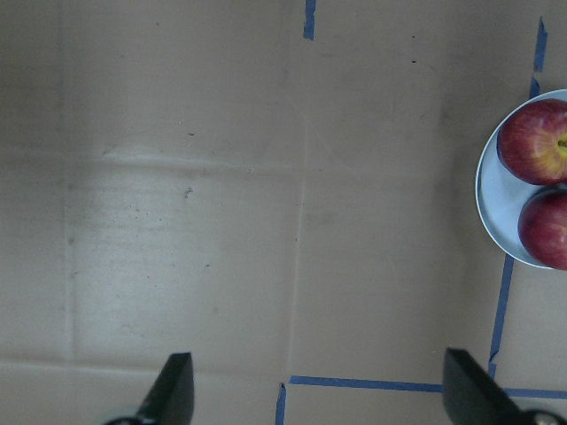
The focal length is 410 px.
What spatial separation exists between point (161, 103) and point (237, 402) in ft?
1.109

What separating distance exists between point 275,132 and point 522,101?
0.825 feet

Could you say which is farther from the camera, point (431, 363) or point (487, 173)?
point (431, 363)

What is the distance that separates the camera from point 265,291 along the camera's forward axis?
446 millimetres

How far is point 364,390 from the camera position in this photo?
1.527 feet

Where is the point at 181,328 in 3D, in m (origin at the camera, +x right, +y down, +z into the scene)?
(-0.114, 0.127, 0.453)

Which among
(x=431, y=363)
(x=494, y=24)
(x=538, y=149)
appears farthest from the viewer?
(x=431, y=363)

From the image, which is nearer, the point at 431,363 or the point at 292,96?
the point at 292,96

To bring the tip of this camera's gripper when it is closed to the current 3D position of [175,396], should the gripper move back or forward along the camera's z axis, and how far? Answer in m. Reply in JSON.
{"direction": "back", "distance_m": 0.036}

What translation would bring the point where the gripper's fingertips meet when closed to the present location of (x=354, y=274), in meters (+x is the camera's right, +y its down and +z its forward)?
(0.063, 0.008, 0.283)

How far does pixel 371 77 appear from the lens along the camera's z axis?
16.20 inches

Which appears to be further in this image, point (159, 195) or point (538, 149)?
point (159, 195)

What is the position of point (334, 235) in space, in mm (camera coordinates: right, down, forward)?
(53, 22, 437)

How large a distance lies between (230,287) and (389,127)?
0.237 metres

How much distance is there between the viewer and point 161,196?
430 mm

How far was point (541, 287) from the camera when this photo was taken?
44.6 cm

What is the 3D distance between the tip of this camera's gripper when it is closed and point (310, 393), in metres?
0.339

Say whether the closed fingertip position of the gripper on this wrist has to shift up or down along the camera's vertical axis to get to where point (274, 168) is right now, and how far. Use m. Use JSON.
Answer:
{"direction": "up", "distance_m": 0.105}

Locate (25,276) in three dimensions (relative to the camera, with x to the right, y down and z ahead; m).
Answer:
(-0.280, 0.068, 0.442)

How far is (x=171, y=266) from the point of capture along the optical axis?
44.2 centimetres

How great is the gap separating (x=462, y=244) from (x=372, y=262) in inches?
3.82

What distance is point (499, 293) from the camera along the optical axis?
17.62 inches

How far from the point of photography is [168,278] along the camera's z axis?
44.4 centimetres

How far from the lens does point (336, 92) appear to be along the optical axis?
16.30 inches

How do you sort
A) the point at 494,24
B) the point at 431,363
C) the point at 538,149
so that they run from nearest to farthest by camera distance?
the point at 538,149 → the point at 494,24 → the point at 431,363

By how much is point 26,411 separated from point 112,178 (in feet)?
0.954

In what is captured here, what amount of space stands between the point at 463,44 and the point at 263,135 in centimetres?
21.8
